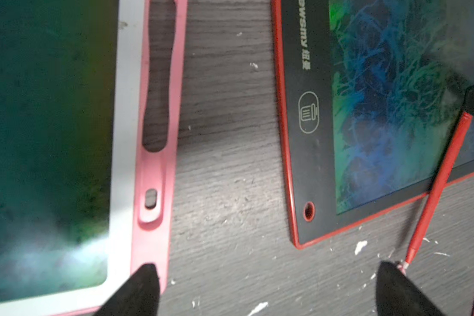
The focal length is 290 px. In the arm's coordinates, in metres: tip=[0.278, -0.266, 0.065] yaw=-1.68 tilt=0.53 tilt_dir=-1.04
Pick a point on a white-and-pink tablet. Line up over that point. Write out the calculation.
White-and-pink tablet: at (128, 48)
Going straight down, the gripper lands at: (215, 216)
Error right in the picture ≈ -0.033 m
Error up in the picture ≈ 0.073 m
Picture right, in the arm's axes = (cos(yaw), sin(yaw)) = (cos(-1.68), sin(-1.68)) = (-0.109, -0.994)
Picture up, in the arm's axes = (-sin(yaw), cos(yaw)) = (0.994, -0.109)
Move = error right × picture right + error up × picture up = -0.033 × (-0.109, -0.994) + 0.073 × (0.994, -0.109) = (0.076, 0.025) m
Target = tip + move = (0.278, -0.266) + (0.076, 0.025) = (0.354, -0.241) m
Length of the move = √(0.076² + 0.025²) = 0.080 m
Lined up before moving (within 0.02 m)? 0.080 ≥ 0.02, so no
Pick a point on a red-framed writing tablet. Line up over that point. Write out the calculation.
Red-framed writing tablet: at (304, 48)
Going straight down, the gripper lands at: (215, 216)
Error right in the picture ≈ 0.044 m
Error up in the picture ≈ 0.075 m
Picture right, in the arm's axes = (cos(yaw), sin(yaw)) = (cos(-1.68), sin(-1.68)) = (-0.109, -0.994)
Picture up, in the arm's axes = (-sin(yaw), cos(yaw)) = (0.994, -0.109)
Move = error right × picture right + error up × picture up = 0.044 × (-0.109, -0.994) + 0.075 × (0.994, -0.109) = (0.070, -0.052) m
Target = tip + move = (0.278, -0.266) + (0.070, -0.052) = (0.348, -0.318) m
Length of the move = √(0.070² + (-0.052)²) = 0.087 m
Lined up before moving (within 0.02 m)? 0.087 ≥ 0.02, so no
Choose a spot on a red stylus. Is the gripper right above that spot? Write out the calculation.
Red stylus: at (439, 178)
Going straight down, the gripper lands at: (215, 216)
Error right in the picture ≈ 0.154 m
Error up in the picture ≈ -0.002 m
Picture right, in the arm's axes = (cos(yaw), sin(yaw)) = (cos(-1.68), sin(-1.68)) = (-0.109, -0.994)
Picture up, in the arm's axes = (-sin(yaw), cos(yaw)) = (0.994, -0.109)
Move = error right × picture right + error up × picture up = 0.154 × (-0.109, -0.994) + (-0.002) × (0.994, -0.109) = (-0.019, -0.153) m
Target = tip + move = (0.278, -0.266) + (-0.019, -0.153) = (0.259, -0.419) m
Length of the move = √((-0.019)² + (-0.153)²) = 0.154 m
Lined up (within 0.02 m)? 0.154 ≥ 0.02, so no
